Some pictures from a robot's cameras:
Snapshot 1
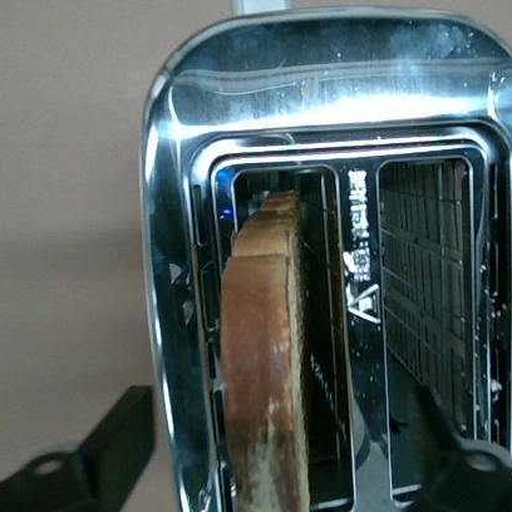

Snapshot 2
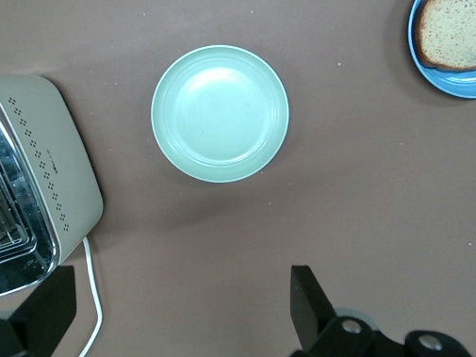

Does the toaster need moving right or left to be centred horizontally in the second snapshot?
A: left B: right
B
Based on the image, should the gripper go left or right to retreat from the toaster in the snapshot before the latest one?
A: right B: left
B
